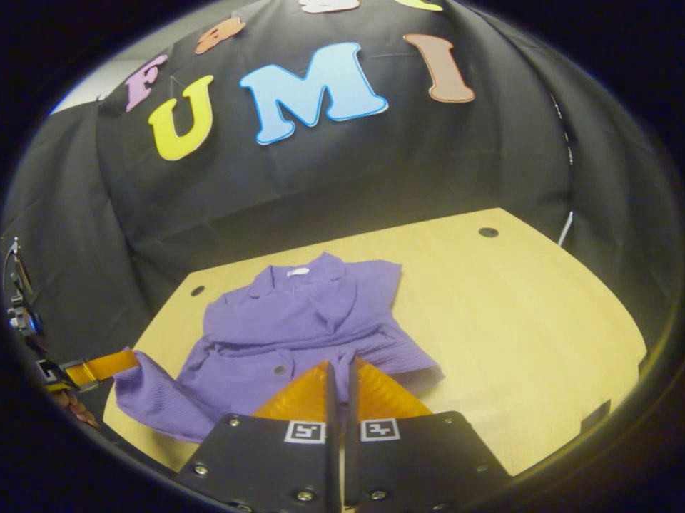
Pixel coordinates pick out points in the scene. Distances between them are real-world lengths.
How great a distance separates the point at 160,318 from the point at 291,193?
2.029ft

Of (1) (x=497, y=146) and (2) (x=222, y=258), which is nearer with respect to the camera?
(1) (x=497, y=146)

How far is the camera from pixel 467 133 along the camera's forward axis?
474 mm

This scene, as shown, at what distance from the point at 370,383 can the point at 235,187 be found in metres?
0.676

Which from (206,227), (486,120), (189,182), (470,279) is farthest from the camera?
(206,227)

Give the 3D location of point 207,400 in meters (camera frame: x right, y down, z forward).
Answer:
(-0.201, 0.241, 0.228)

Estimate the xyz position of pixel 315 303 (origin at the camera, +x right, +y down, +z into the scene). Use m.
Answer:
(-0.048, 0.093, 0.388)

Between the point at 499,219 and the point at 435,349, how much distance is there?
1.602 feet

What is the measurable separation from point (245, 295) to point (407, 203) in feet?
1.645

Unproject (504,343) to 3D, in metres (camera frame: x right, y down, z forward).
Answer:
(0.234, 0.141, 0.247)

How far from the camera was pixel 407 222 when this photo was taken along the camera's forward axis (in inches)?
25.24

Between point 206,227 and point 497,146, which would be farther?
point 206,227

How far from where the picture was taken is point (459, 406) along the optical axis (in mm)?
193

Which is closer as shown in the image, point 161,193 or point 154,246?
point 161,193

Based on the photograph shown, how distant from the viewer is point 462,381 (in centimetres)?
22.3

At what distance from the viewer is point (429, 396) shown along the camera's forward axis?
220 millimetres

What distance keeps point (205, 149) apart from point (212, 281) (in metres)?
0.485

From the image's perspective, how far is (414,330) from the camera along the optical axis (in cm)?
32.2

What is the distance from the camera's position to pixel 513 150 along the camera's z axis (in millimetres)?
457

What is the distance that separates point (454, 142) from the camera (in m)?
0.495

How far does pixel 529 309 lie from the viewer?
0.275 meters

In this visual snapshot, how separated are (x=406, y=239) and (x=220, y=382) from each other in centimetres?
54.0

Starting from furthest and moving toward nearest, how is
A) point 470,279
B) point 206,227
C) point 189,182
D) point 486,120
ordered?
point 206,227, point 189,182, point 486,120, point 470,279
